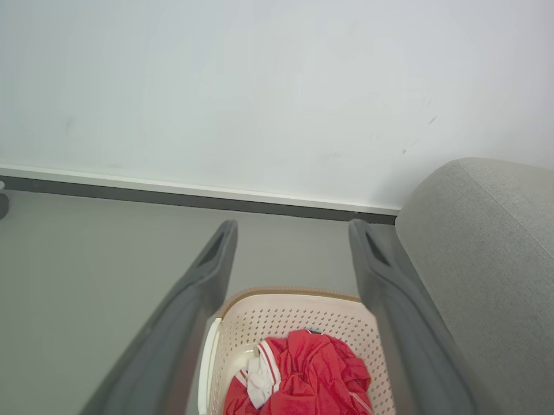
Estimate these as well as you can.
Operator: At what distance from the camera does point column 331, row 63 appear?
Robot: Depth: 55.9 cm.
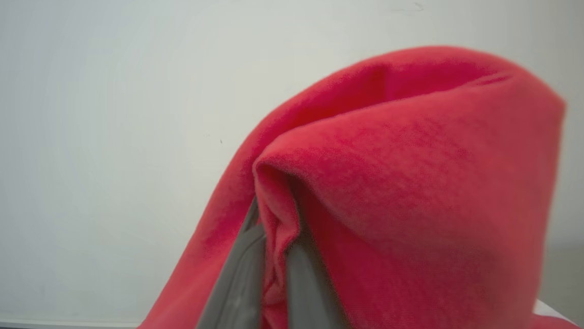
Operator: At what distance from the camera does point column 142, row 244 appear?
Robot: Depth: 65.2 cm.
